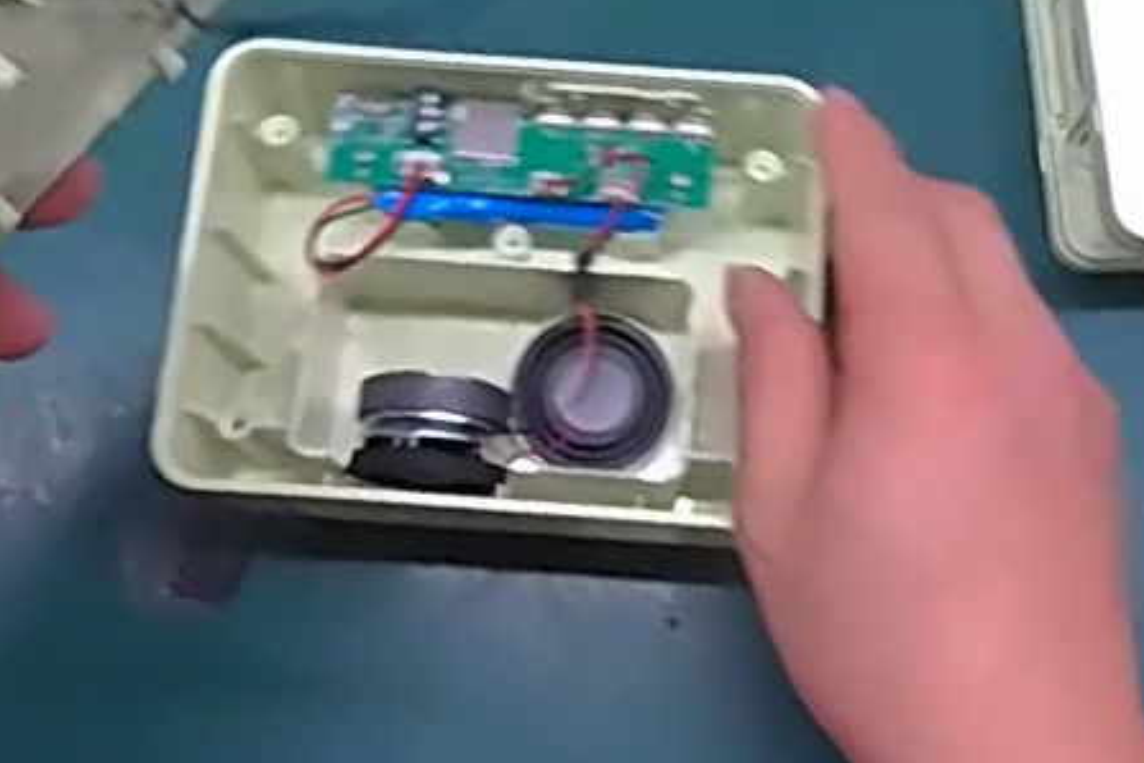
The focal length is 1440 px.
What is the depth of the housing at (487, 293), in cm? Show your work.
Edges: (170, 293), (828, 293)
Actual span ≈ 15.7 cm
Span in the image = 828 - 170 = 658 px
Distance = focal length · actual span / span in the image = 1440 · 15.7 / 658 = 34.4 cm
